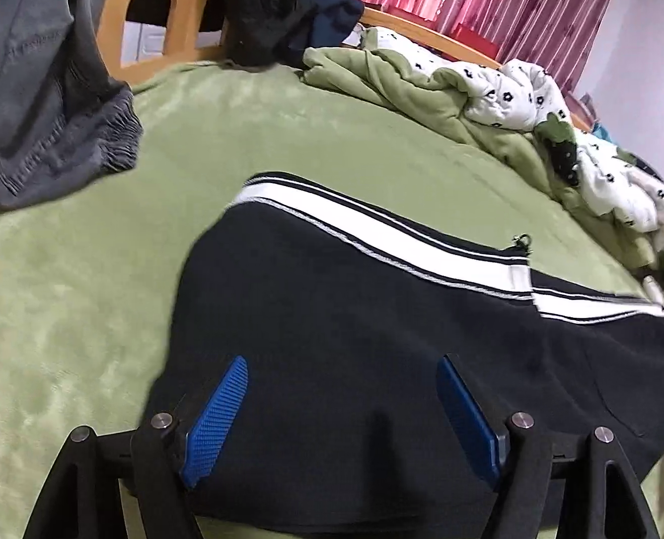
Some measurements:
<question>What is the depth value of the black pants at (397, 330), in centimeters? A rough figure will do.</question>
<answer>Somewhere near 19 centimeters.</answer>
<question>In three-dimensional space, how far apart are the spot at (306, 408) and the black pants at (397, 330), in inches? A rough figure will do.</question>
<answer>Best guess: 3 inches.</answer>
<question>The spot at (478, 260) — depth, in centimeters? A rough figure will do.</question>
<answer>The depth is 26 centimeters.</answer>
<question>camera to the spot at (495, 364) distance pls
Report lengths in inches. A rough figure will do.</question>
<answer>The spot at (495, 364) sits about 8 inches away.</answer>
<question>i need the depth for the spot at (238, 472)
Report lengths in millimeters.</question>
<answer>Somewhere near 114 millimeters.</answer>
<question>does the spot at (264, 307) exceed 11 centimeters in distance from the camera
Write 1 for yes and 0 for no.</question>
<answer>1</answer>
